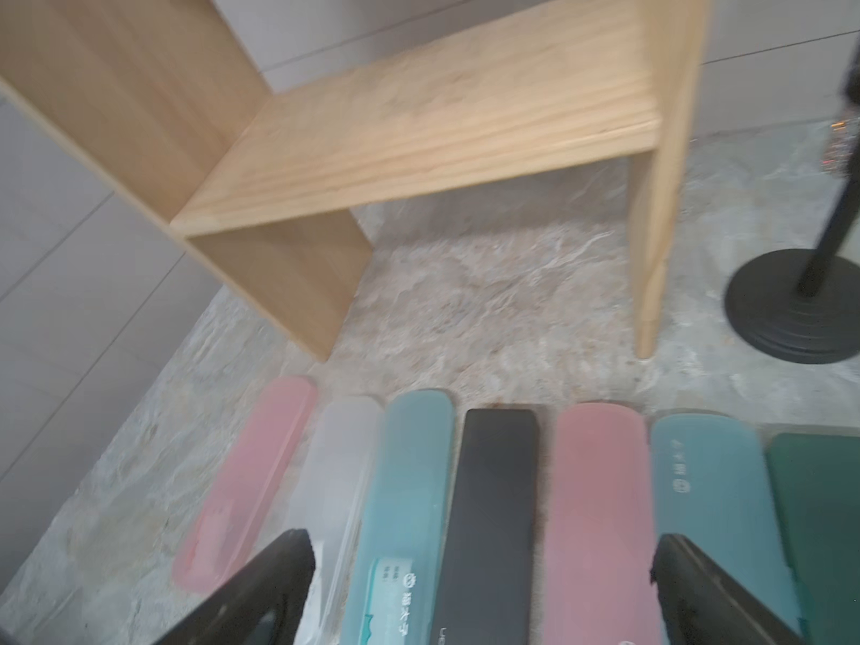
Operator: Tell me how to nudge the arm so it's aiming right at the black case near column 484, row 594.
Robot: Jog 1 mm to the right and 194 mm down.
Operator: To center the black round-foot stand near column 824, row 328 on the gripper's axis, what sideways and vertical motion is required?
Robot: Aligning the claw with the black round-foot stand near column 824, row 328 in the end effector's frame takes 282 mm to the right and 36 mm down.
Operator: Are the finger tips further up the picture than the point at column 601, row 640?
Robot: Yes.
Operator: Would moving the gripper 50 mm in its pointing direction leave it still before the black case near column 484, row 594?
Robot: yes
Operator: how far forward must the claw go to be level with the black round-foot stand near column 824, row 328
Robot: Looks like 212 mm.
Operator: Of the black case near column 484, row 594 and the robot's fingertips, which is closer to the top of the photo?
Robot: The robot's fingertips are closer to the top edge than the black case near column 484, row 594.
